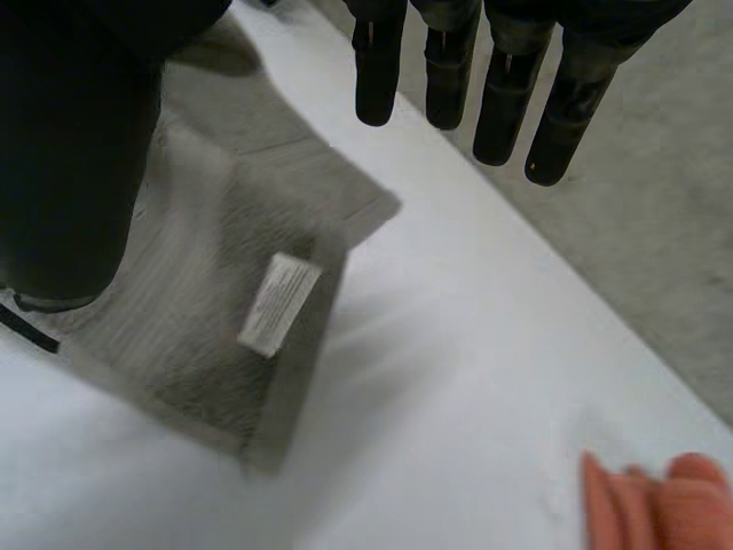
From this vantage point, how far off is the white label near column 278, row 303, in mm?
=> 260 millimetres
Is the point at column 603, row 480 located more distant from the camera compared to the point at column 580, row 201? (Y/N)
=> N
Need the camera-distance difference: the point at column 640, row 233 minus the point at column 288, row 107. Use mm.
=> 108 millimetres
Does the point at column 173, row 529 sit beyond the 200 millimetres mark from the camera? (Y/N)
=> N
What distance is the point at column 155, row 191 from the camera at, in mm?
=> 263 millimetres
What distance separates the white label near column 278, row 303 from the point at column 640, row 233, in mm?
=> 488 millimetres
